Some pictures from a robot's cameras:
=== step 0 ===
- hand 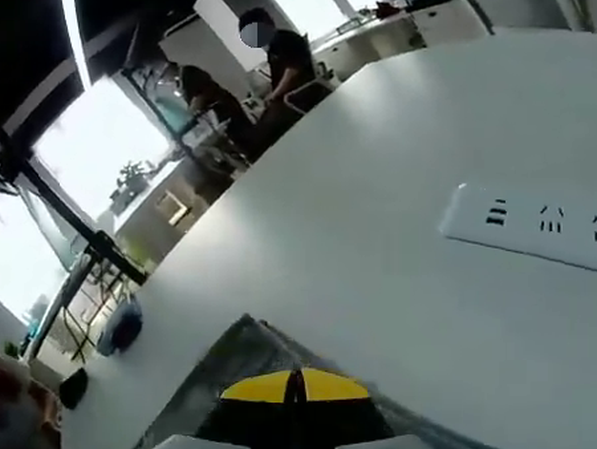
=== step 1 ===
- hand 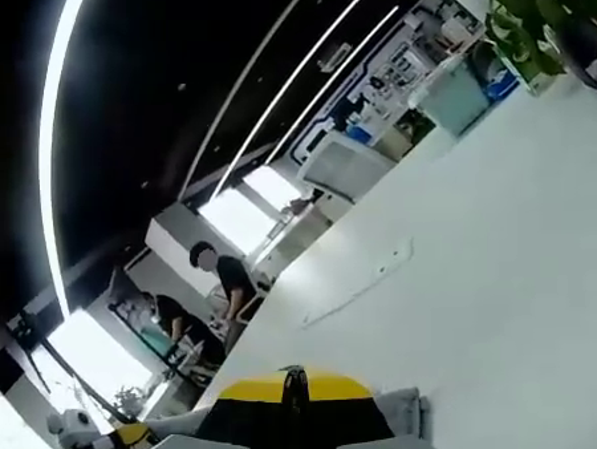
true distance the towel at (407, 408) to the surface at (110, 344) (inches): 193.7
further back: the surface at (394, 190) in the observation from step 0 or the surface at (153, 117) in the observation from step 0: surface at (153, 117) in the observation from step 0
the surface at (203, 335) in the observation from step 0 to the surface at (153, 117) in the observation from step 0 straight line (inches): 172.5
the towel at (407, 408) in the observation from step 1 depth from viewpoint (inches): 6.1
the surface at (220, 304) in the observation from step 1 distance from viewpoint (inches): 159.0
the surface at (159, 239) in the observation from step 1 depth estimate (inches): 172.4
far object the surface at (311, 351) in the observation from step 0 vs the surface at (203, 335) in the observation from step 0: surface at (203, 335) in the observation from step 0
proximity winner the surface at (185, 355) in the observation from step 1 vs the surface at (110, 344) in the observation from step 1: surface at (185, 355) in the observation from step 1
